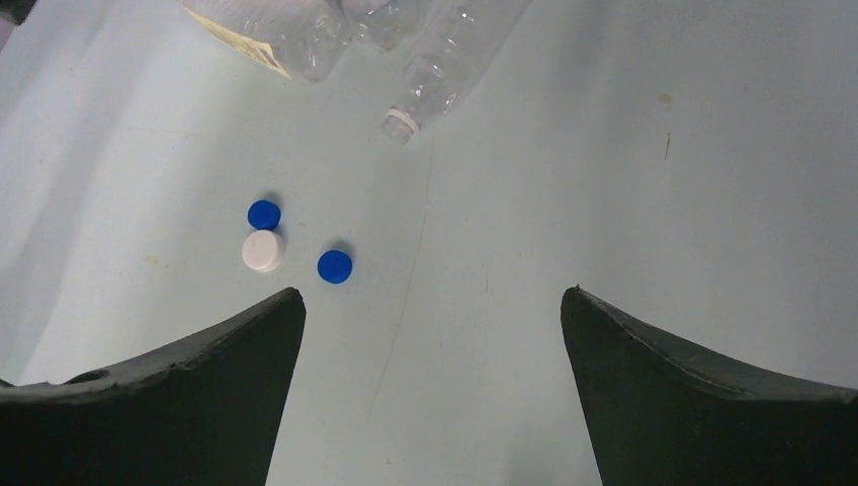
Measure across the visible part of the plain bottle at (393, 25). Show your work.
Physical size: about 7.9 cm
Edge pixels: (350, 25), (422, 25)
Size in the image = 422 - 350 = 72 px
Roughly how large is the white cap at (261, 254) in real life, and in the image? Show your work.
Physical size: about 4.0 cm
Edge pixels: (256, 270), (269, 231)
Size in the image = sqrt((269 - 256)^2 + (270 - 231)^2) = 41 px
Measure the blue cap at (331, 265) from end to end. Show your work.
Physical size: about 3.2 cm
Edge pixels: (318, 260), (350, 273)
Size in the image = sqrt((350 - 318)^2 + (273 - 260)^2) = 35 px
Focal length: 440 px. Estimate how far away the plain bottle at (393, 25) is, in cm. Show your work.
Depth = focal length * physical size / size in the image = 440 * 7.9 / 72 = 48.3 cm
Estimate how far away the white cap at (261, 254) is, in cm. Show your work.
Depth = focal length * physical size / size in the image = 440 * 4.0 / 41 = 42.9 cm
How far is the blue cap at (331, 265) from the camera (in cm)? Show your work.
Depth = focal length * physical size / size in the image = 440 * 3.2 / 35 = 40.2 cm
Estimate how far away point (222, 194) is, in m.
0.457
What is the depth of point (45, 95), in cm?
55.9
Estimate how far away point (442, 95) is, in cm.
39.4
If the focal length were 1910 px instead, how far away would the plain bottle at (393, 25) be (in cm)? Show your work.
Depth = focal length * physical size / size in the image = 1910 * 7.9 / 72 = 209.6 cm
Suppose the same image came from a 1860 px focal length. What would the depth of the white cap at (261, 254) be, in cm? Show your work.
Depth = focal length * physical size / size in the image = 1860 * 4.0 / 41 = 181.5 cm
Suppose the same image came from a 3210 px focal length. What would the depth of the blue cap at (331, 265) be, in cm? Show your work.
Depth = focal length * physical size / size in the image = 3210 * 3.2 / 35 = 293.5 cm
